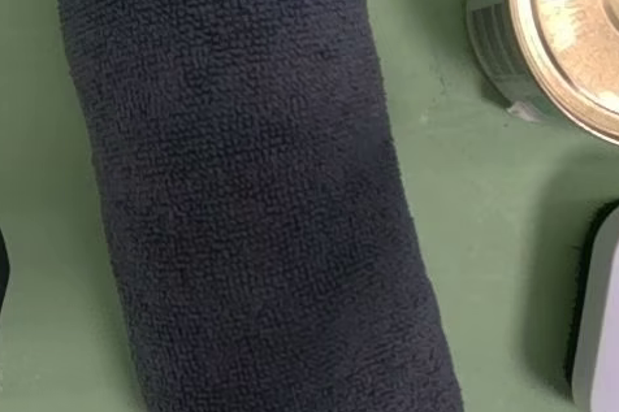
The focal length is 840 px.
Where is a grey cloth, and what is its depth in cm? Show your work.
Pixel: (289, 350)
Opposite edges: (101, 204), (390, 136)
Size in the image = √((390 − 101)² + (204 − 136)²) = 297 px
Actual size ≈ 5.6 cm
Distance = focal length × actual size / size in the image = 840 × 5.6 / 297 = 15.8 cm
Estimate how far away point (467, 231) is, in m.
0.199
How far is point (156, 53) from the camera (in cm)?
14.2
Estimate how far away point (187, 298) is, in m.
0.152
